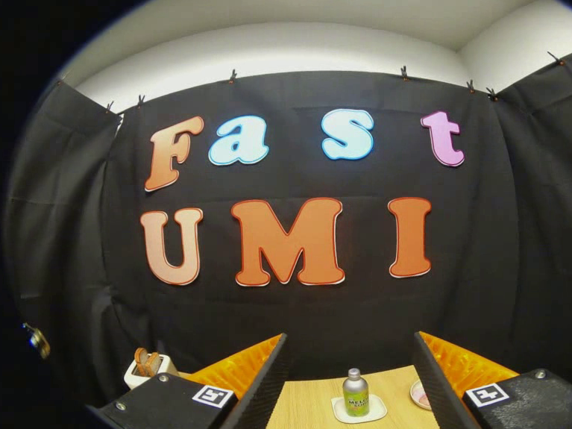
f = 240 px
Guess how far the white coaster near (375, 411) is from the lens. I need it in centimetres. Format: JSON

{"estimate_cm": 38.0}

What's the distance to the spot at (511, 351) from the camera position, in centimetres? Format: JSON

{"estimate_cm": 54.6}

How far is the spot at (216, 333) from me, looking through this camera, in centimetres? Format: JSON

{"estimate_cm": 74.6}

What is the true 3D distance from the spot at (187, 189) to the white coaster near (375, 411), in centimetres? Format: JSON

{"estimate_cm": 94.8}

